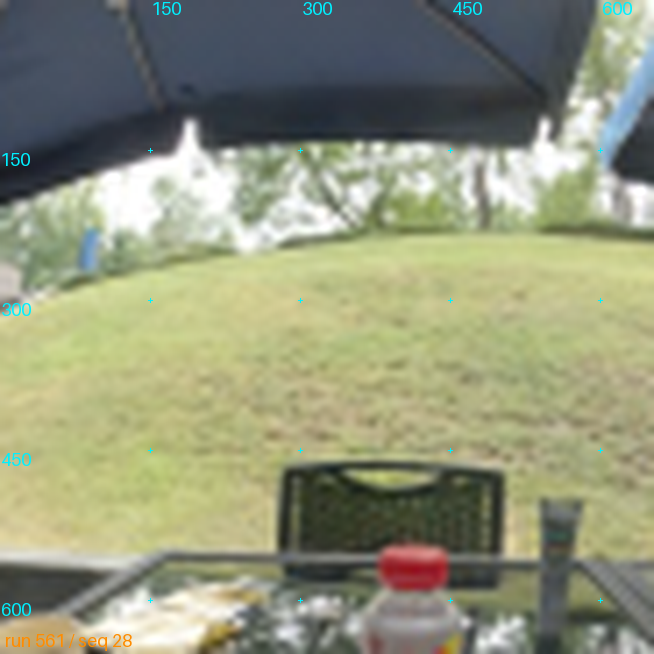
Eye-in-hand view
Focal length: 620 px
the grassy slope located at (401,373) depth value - 4.22m
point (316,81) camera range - 2.10m
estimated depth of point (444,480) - 1.27m
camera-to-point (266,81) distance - 2.11m
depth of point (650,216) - 4.92m
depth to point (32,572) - 2.45m
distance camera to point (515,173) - 5.14m
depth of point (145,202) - 5.73m
